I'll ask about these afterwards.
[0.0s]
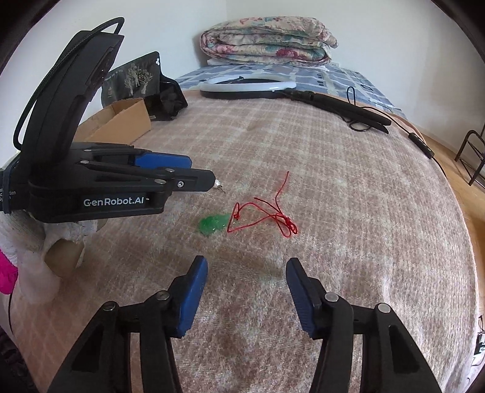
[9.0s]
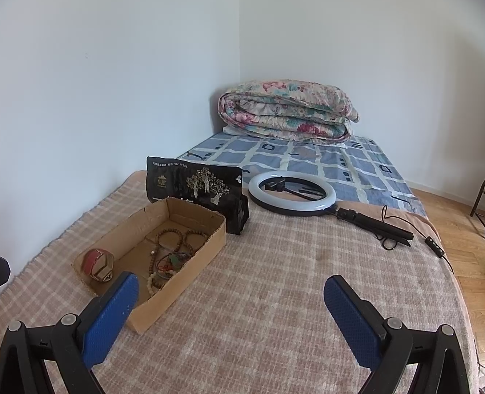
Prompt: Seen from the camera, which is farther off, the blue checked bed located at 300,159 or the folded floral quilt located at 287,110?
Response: The folded floral quilt, I'd say.

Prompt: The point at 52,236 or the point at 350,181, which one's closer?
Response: I'd say the point at 52,236.

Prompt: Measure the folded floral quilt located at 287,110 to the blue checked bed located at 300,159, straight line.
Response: Best guess: 342 mm.

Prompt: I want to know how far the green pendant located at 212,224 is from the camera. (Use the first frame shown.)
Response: 154 mm from the camera.

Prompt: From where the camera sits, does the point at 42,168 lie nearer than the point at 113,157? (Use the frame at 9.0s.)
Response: yes

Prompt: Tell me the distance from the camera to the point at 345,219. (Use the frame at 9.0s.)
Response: 517 mm from the camera.

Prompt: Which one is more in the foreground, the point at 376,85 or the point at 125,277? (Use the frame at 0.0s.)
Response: The point at 125,277 is nearer.

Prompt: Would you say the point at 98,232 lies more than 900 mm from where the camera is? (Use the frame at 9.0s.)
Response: no

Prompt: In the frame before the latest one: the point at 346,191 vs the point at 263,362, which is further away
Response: It would be the point at 346,191.

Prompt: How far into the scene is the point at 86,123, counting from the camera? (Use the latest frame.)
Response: That's 473 mm.

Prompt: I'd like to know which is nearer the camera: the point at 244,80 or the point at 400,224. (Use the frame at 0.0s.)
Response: The closer one is the point at 400,224.

